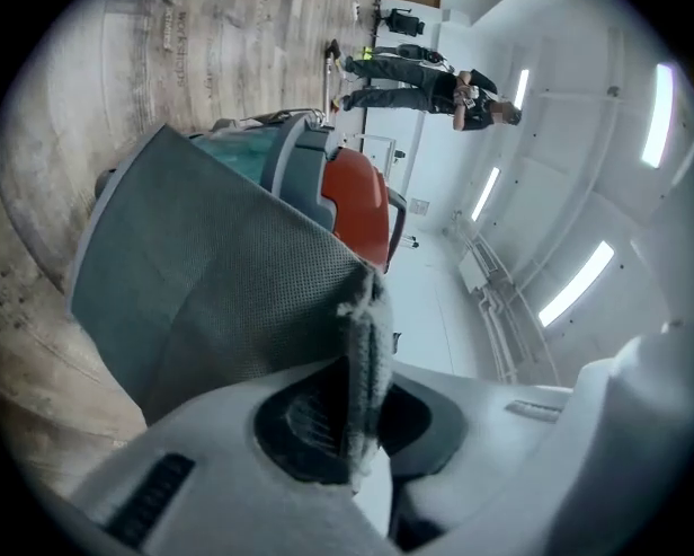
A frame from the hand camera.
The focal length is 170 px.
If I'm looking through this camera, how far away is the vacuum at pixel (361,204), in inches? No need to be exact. 7 in
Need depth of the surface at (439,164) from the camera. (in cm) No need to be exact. 373 cm
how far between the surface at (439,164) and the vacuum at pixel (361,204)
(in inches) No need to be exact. 209 in
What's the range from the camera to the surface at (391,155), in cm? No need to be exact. 271 cm
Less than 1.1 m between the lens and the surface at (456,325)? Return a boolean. False
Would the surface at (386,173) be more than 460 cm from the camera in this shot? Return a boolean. False
